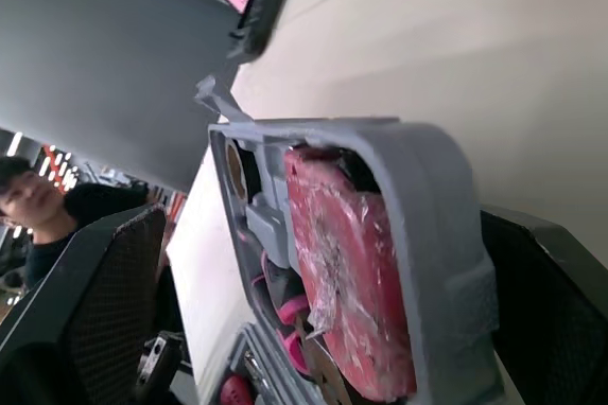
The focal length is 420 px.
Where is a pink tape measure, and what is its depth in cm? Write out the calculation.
Location: (351, 256)
Edge pixels: (327, 150), (371, 399)
Size in pixels = √((371 - 327)² + (399 - 150)²) = 253 px
Actual size ≈ 4.8 cm
Depth = focal length · actual size / size in pixels = 420 · 4.8 / 253 = 8.0 cm
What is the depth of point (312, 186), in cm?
8.8
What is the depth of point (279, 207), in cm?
15.1
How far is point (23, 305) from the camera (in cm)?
6.1
